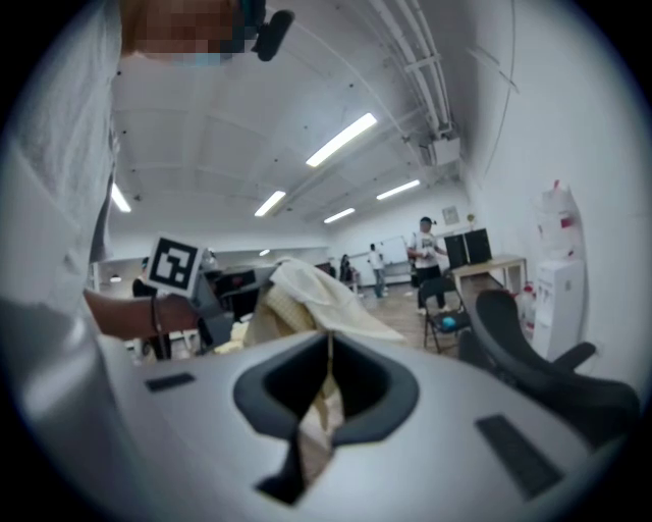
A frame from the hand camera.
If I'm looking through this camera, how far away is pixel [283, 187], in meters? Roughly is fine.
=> 4.15 m.
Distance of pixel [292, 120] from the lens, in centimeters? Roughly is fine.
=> 213 cm.
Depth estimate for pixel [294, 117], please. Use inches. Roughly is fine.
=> 82 in.
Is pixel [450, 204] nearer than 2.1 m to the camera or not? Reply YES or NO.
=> NO.
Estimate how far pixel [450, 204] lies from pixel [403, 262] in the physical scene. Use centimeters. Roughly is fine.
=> 254 cm.
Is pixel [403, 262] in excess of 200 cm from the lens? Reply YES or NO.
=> YES.
